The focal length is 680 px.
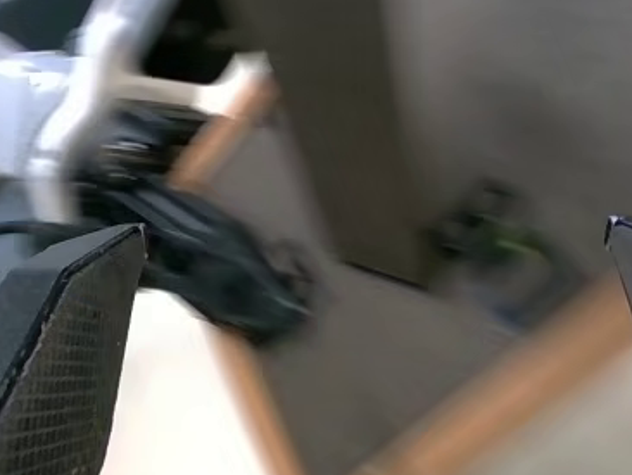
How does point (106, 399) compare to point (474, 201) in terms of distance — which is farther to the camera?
point (474, 201)

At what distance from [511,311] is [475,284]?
12 mm

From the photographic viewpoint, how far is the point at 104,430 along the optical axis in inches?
3.31

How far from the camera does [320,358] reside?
192 mm

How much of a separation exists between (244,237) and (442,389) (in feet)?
0.22

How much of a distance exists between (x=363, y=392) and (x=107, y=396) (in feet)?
0.35

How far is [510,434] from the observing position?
162 mm

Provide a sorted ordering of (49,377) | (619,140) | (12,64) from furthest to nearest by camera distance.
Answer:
(12,64), (619,140), (49,377)

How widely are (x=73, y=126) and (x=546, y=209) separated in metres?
0.14

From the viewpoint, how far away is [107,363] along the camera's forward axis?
3.35 inches

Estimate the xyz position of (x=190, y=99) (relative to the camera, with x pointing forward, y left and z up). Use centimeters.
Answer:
(22.3, 4.2, 4.6)

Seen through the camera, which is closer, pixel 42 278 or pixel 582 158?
pixel 42 278

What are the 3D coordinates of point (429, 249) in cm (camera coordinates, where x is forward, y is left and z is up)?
(17.9, -2.9, -0.3)

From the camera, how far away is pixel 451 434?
0.17 meters

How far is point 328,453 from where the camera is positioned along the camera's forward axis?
0.18m

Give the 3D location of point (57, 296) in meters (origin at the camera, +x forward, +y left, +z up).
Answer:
(0.073, 0.027, -0.006)

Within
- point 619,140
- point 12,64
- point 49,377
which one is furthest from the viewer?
point 12,64

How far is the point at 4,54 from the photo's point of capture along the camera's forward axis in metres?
0.27

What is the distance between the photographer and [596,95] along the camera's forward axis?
16.3cm

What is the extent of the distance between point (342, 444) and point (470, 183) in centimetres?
7.6

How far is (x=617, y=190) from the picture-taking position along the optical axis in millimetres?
153

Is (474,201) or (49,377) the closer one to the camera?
(49,377)
